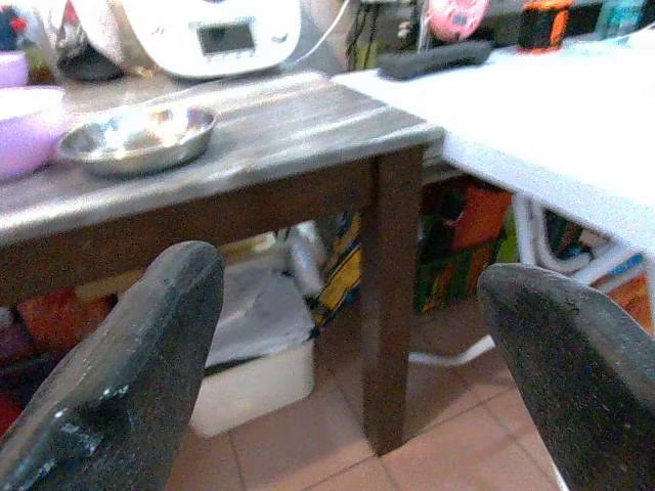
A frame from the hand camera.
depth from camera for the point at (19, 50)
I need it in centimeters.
Approximately 76 centimeters
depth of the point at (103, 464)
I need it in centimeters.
Approximately 6 centimeters
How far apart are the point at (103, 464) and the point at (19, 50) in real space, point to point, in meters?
Approximately 0.96 meters
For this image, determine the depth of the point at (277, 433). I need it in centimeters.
Approximately 94 centimeters
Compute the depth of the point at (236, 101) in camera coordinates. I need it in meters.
Approximately 0.61 meters
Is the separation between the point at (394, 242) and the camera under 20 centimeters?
No
